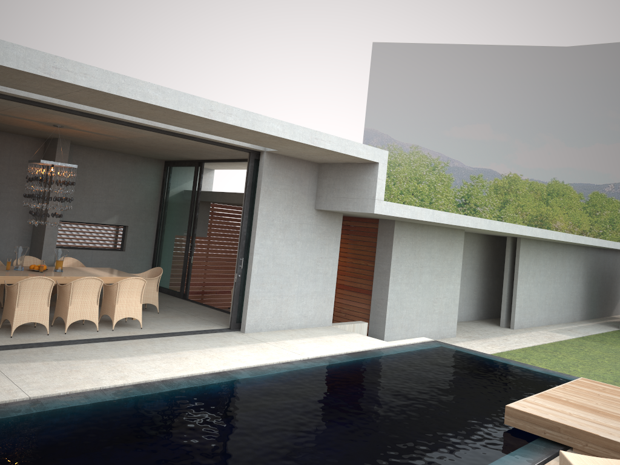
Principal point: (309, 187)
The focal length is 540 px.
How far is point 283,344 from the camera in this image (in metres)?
8.94

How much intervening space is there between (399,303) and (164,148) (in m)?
6.49

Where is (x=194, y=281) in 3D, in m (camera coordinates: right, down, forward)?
(-3.21, 2.60, 14.83)

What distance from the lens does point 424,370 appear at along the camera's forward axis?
8178mm

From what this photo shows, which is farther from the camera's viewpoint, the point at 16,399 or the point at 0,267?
the point at 0,267

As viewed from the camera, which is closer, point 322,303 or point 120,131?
point 120,131

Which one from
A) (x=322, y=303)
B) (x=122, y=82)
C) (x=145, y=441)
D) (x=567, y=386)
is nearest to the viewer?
(x=145, y=441)

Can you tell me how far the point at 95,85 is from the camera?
5.97 meters

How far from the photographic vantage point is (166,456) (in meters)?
4.42

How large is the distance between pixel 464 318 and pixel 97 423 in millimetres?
15010

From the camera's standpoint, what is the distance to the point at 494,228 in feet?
42.3

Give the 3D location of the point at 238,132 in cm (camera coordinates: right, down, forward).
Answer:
(-106, -82, 790)

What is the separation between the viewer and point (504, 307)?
17.6 meters

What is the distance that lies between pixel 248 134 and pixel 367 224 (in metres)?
6.21

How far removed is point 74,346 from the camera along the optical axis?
7480 millimetres

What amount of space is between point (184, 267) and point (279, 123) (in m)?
5.82

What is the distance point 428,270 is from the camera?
13.7m

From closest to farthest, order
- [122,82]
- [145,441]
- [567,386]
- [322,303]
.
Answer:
[145,441], [122,82], [567,386], [322,303]

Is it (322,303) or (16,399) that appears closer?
(16,399)

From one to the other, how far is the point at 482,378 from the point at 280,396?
3486 millimetres

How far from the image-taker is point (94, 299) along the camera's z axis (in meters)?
8.33

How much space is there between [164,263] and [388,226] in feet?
18.0

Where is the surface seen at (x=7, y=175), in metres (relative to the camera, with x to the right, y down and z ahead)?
(-6.26, -0.24, 11.08)
